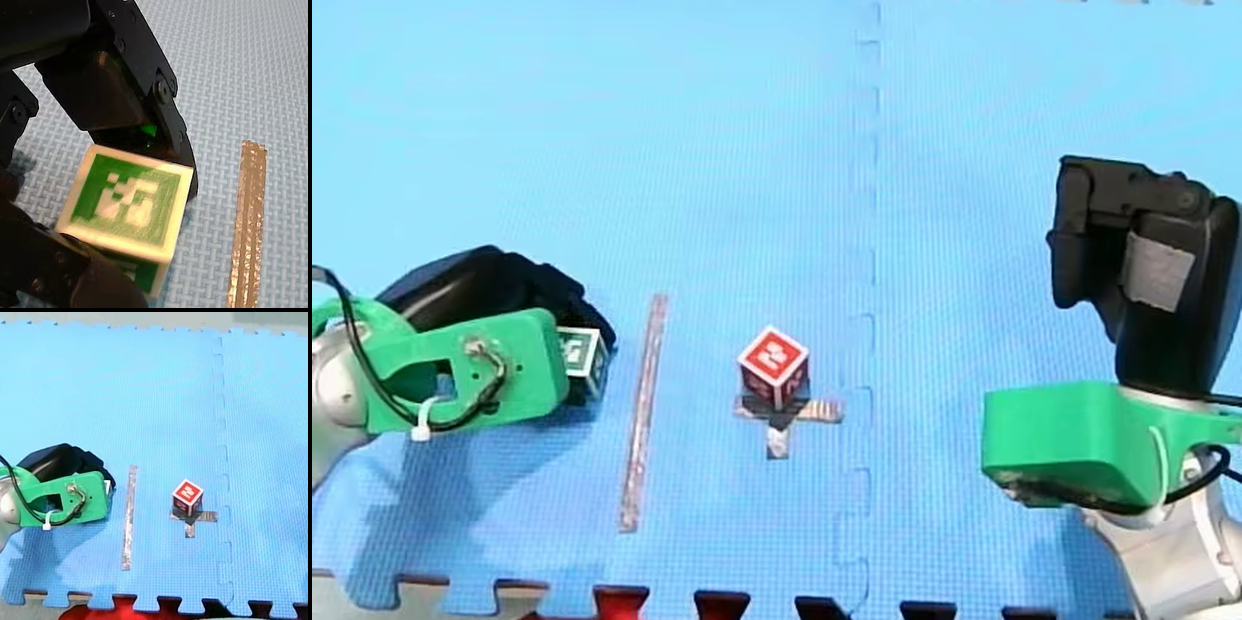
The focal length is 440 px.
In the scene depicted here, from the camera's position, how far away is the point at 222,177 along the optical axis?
0.576 ft

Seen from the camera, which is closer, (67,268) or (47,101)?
(67,268)

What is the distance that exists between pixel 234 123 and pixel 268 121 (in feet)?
0.062

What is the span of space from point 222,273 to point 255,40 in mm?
159

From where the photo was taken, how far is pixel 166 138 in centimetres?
13.1

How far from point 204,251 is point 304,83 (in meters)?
0.129

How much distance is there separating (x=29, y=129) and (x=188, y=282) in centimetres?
9.3

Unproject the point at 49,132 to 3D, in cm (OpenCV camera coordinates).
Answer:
(-4.4, -0.9, 18.1)

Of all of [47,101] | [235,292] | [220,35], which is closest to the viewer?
[235,292]

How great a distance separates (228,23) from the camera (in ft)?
0.857

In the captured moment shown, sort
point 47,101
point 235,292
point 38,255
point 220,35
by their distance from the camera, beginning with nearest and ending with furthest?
point 38,255 < point 235,292 < point 47,101 < point 220,35

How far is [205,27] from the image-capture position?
25.4 cm

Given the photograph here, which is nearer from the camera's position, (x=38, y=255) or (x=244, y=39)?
(x=38, y=255)

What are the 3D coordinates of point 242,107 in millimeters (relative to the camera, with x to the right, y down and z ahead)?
(43, -23, 206)

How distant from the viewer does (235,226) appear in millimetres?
160

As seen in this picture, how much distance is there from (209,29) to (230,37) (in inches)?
0.55

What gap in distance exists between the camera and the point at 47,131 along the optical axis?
0.181 metres

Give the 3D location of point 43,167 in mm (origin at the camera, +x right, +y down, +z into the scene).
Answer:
(-44, 5, 169)

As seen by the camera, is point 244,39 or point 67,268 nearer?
point 67,268

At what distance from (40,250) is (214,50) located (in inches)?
7.17

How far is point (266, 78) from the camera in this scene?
0.741 feet

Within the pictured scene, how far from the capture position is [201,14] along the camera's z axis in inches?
10.42

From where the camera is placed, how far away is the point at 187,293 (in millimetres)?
141
